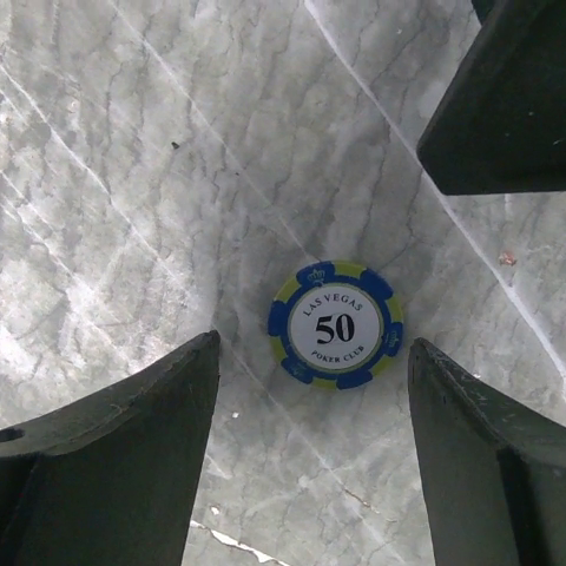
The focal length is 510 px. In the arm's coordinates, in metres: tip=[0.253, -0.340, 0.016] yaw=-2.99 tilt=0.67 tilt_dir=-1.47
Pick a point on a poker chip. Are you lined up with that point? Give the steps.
Poker chip: at (336, 315)
Going straight down, the gripper lands at: (312, 341)
Offset right in the image ≈ 0.007 m
Offset up in the image ≈ 0.008 m
Image right, in the arm's axes = (cos(yaw), sin(yaw)) = (cos(-2.99), sin(-2.99)) = (-0.989, -0.151)
Image up, in the arm's axes = (-sin(yaw), cos(yaw)) = (0.151, -0.989)
Move = offset right · image right + offset up · image up = 0.007 · (-0.989, -0.151) + 0.008 · (0.151, -0.989) = (-0.006, -0.009) m
Goal = tip + move = (0.253, -0.340) + (-0.006, -0.009) = (0.247, -0.349) m
Length of the move = √((-0.006)² + (-0.009)²) = 0.011 m
Lined up (within 0.02 m)? 0.011 < 0.02, so yes
